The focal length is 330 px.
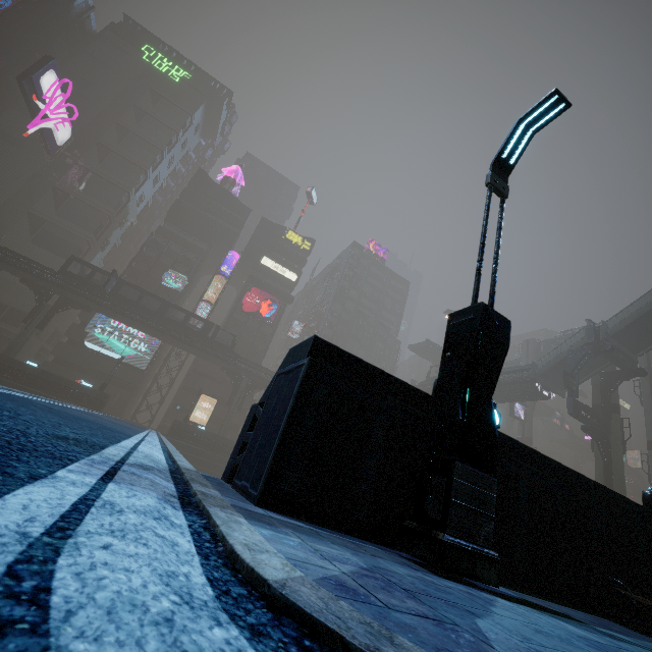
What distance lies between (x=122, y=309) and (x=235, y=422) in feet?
78.9

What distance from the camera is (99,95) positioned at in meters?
61.6

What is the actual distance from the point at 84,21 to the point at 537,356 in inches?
4344

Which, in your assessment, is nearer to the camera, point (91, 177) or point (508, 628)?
point (508, 628)

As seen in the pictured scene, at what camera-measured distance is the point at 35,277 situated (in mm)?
38531

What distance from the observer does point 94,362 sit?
152 ft

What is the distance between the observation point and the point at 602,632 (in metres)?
3.13

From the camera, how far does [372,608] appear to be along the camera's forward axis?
4.38ft

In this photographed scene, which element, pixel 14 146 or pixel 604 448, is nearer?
pixel 604 448

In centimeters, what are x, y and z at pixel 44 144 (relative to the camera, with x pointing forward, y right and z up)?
(5300, -4580, 2956)

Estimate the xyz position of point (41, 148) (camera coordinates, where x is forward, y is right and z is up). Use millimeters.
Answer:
(54719, -47793, 29839)

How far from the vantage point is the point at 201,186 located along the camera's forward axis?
61.1 meters

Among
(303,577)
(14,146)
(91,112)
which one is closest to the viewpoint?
(303,577)

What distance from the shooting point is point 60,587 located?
0.71 metres

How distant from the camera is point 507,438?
528cm

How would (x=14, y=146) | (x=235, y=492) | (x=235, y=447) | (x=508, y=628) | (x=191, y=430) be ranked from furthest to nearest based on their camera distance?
(x=14, y=146)
(x=191, y=430)
(x=235, y=447)
(x=235, y=492)
(x=508, y=628)

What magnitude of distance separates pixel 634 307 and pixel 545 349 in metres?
27.0

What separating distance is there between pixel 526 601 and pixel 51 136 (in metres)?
75.6

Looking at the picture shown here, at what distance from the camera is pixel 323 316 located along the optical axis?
219 feet

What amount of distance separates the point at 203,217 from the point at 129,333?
2455 centimetres

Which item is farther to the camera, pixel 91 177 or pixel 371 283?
pixel 371 283

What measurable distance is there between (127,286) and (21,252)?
67.6ft

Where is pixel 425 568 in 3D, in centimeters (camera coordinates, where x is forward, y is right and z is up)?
(309, 94, -230)
